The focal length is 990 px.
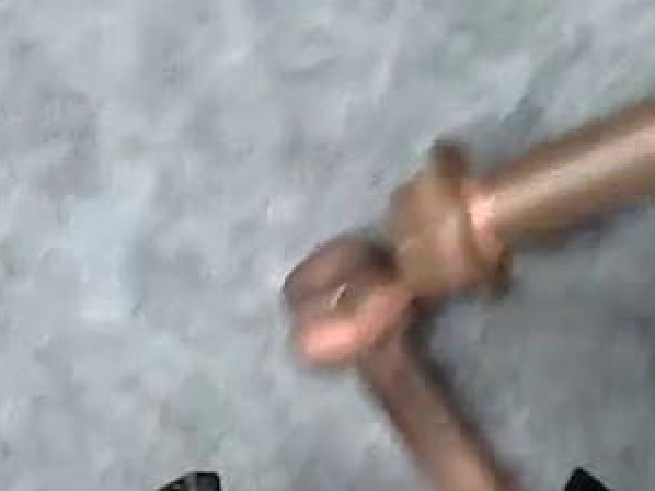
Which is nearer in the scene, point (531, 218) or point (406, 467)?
point (531, 218)

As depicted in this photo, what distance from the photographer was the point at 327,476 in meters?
0.162

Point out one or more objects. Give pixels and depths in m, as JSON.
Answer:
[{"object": "bolt", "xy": [445, 452], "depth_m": 0.149}]

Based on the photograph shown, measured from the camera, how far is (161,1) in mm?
128

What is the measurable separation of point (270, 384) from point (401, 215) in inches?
1.64

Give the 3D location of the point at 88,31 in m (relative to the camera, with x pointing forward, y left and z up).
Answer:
(0.131, 0.031, 0.028)

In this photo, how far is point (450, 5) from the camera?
0.401ft

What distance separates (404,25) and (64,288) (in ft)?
0.216

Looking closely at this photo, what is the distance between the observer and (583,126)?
12.5 centimetres

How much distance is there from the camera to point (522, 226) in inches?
4.96

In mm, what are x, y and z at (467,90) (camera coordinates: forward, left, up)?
(127, -17, 19)

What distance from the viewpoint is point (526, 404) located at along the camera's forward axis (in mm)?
148

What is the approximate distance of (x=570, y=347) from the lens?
14.3 centimetres

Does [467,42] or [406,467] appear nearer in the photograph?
[467,42]

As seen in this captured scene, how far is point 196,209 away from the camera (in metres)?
0.141

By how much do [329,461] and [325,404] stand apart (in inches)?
0.44

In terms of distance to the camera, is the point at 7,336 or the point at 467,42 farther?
the point at 7,336
